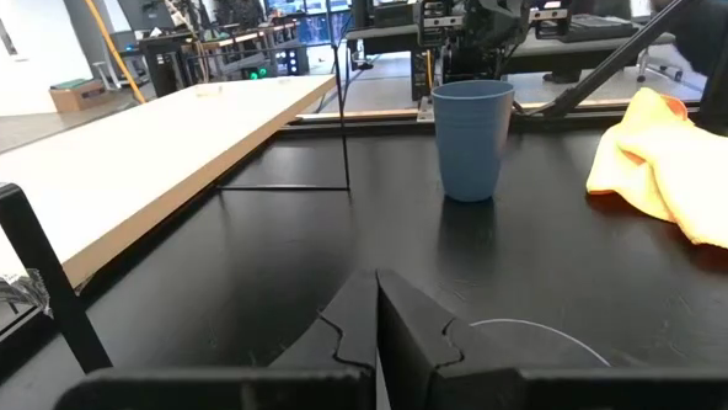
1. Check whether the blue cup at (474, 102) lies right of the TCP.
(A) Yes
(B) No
(A)
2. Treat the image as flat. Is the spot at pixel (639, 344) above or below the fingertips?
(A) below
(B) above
(A)
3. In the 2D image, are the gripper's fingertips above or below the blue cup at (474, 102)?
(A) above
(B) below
(B)
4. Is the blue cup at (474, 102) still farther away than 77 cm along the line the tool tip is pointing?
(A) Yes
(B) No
(B)
